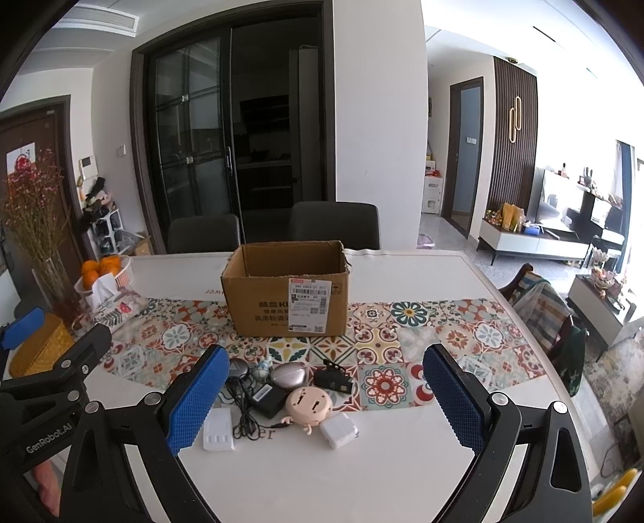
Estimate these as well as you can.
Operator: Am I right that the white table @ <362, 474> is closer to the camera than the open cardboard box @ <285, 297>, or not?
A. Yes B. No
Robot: A
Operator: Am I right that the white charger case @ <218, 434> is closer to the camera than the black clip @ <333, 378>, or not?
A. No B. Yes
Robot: B
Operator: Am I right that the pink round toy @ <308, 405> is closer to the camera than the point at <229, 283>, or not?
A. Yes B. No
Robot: A
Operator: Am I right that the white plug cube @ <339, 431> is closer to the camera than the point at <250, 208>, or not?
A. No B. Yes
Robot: B
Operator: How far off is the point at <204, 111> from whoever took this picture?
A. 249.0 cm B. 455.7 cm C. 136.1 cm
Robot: C
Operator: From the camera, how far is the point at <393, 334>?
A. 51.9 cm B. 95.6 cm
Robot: A
